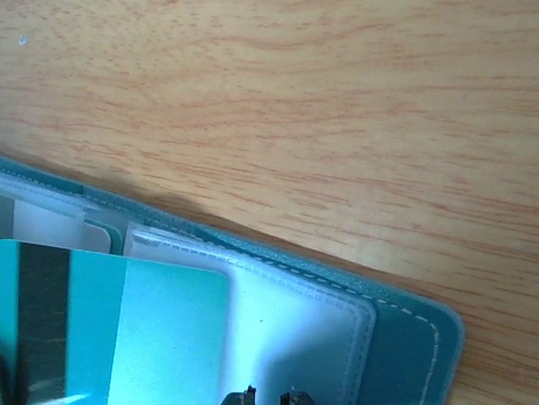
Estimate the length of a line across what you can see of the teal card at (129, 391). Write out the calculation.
True size: about 4.7 cm
Edge pixels: (21, 389), (218, 394)
Apparent size = sqrt((218 - 21)^2 + (394 - 389)^2) = 197 px
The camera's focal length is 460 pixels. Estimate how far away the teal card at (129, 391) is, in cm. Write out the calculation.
Distance = focal length * true size / apparent size = 460 * 4.7 / 197 = 11.0 cm
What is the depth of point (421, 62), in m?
0.073
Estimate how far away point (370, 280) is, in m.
0.085
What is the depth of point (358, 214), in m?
0.084
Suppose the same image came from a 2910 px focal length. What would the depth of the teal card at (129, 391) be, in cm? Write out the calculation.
Distance = focal length * true size / apparent size = 2910 * 4.7 / 197 = 69.4 cm
